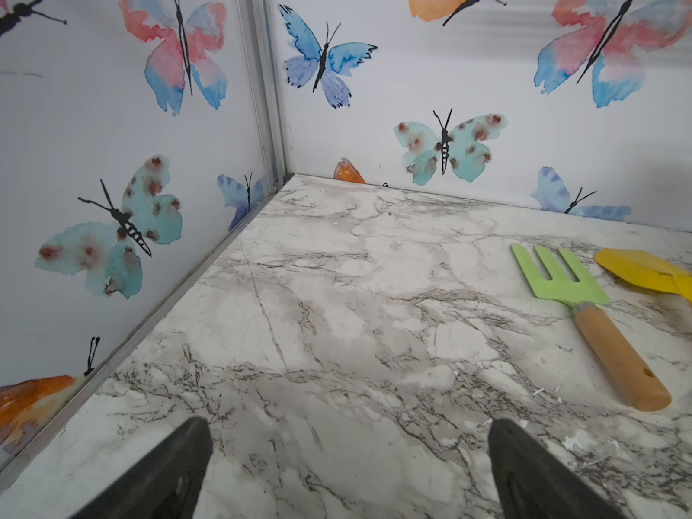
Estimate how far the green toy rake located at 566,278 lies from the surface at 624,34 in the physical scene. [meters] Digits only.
0.268
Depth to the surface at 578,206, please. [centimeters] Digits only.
43.7
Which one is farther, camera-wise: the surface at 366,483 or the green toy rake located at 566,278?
green toy rake located at 566,278
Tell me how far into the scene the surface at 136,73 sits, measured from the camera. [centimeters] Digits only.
28.2
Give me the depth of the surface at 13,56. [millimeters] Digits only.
203
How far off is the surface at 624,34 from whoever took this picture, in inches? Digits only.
12.9
